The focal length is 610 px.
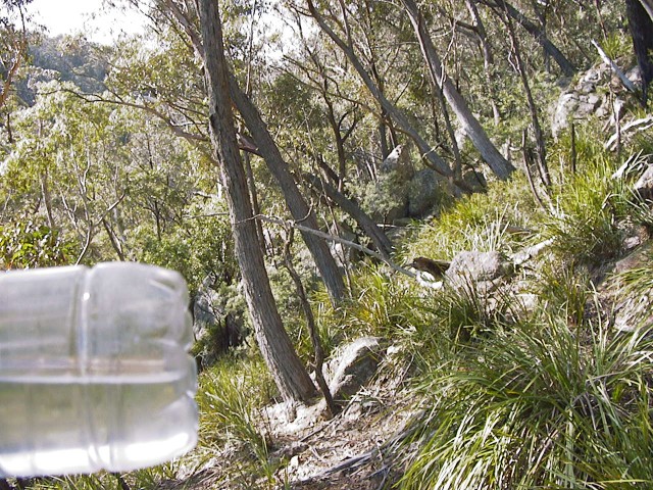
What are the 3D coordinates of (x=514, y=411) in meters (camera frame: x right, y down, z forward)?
(1.11, 0.98, 3.61)

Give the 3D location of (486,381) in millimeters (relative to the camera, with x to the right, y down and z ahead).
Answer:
(1026, 875, 3932)

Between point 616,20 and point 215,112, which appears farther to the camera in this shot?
point 616,20

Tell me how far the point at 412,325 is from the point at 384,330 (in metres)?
0.75

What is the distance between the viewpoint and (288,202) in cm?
971

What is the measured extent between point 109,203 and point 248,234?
23.2 metres

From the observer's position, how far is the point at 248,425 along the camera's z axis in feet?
20.7

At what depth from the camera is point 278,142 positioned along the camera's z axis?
47.1ft

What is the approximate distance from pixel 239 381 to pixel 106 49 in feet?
36.6

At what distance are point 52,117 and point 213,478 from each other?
42.8 feet

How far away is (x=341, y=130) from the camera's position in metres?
22.8

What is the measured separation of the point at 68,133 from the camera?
14.0 metres

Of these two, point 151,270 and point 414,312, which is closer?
point 151,270

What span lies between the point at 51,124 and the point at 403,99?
11.9 meters

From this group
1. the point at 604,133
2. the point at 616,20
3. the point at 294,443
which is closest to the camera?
the point at 294,443

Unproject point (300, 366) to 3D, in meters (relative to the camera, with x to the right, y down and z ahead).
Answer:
(-0.32, 1.50, 7.53)

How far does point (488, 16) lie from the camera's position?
89.9 feet

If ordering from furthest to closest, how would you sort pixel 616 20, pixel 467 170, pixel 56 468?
pixel 616 20 > pixel 467 170 > pixel 56 468

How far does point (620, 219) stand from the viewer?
657 centimetres

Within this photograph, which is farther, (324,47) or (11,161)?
(324,47)

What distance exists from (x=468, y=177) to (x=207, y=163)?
23.0 feet

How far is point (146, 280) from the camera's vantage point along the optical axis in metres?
0.71

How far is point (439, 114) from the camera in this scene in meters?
27.6
